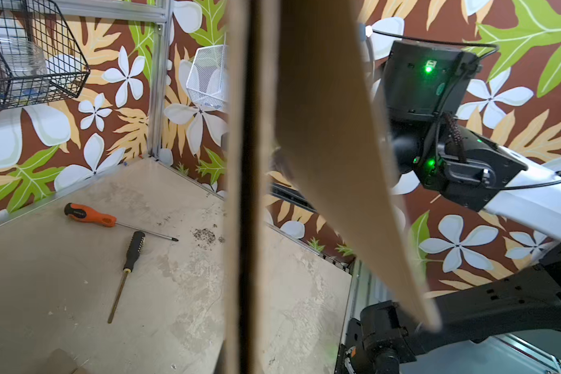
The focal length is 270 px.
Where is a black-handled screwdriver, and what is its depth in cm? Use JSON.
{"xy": [136, 242], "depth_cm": 58.4}
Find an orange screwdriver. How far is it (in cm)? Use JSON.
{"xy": [82, 213], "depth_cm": 60.6}
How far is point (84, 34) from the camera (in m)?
0.585
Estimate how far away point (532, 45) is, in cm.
44.7
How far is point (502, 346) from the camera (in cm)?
66.2
